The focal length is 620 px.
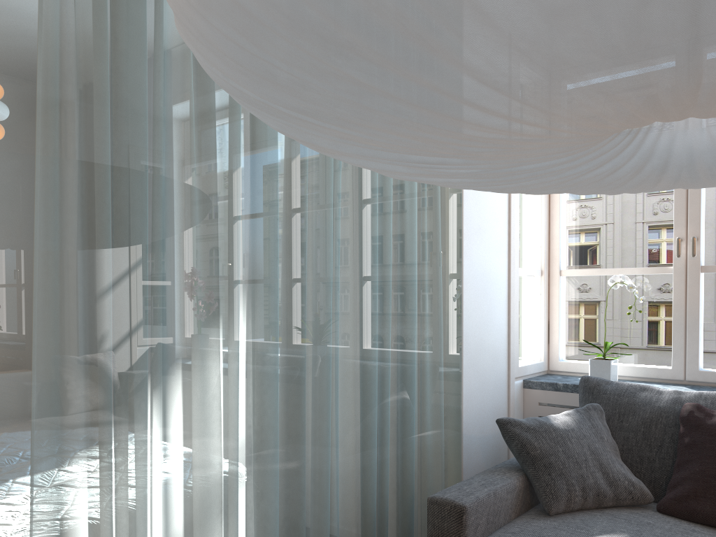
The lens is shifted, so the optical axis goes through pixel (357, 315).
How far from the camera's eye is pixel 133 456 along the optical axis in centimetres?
150

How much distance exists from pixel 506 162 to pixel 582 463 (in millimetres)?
1723

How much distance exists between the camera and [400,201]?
2340mm

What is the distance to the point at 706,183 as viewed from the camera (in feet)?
3.75

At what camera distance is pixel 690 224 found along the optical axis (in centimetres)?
299

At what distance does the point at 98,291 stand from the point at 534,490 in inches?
71.2

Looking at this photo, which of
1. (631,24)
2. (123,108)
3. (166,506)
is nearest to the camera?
(631,24)

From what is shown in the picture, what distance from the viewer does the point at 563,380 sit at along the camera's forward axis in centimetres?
319

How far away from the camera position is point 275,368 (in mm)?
1856

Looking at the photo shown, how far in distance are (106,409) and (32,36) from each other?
825 mm

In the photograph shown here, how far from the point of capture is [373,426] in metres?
2.23

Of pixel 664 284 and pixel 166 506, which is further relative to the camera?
pixel 664 284

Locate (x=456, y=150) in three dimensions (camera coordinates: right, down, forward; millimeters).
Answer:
(140, -232, 874)

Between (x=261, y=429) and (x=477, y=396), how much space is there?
1321mm

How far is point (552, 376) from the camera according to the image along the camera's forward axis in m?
3.34

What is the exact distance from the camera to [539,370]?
3.36 m

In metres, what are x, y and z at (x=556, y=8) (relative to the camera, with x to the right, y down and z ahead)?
(0.16, -0.25, 0.51)

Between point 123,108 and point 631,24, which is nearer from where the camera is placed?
point 631,24

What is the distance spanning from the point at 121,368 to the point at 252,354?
0.41m

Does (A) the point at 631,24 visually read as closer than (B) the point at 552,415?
Yes

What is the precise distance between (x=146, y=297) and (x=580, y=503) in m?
1.71

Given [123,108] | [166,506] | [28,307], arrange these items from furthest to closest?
[166,506], [123,108], [28,307]

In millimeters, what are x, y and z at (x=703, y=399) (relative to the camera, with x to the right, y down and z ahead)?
(1368, 335, 2452)
